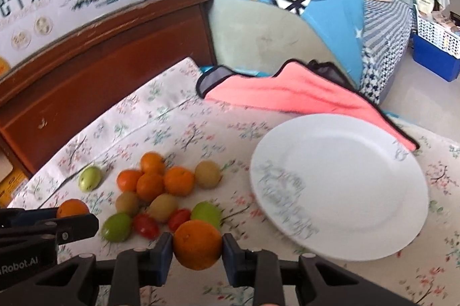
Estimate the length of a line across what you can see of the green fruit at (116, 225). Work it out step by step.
True size ≈ 2.9 cm
Edge pixels: (116, 213), (116, 242)
Size in pixels = 242 - 213 = 29 px
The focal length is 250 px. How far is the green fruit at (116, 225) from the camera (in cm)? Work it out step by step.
Distance from the camera = focal length · true size / size in pixels = 250 · 2.9 / 29 = 25.0 cm
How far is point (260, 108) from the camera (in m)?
0.35
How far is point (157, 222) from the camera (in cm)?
24.0
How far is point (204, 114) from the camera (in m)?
0.37
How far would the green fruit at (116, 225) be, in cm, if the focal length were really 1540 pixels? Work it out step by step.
Distance from the camera = focal length · true size / size in pixels = 1540 · 2.9 / 29 = 154.0 cm
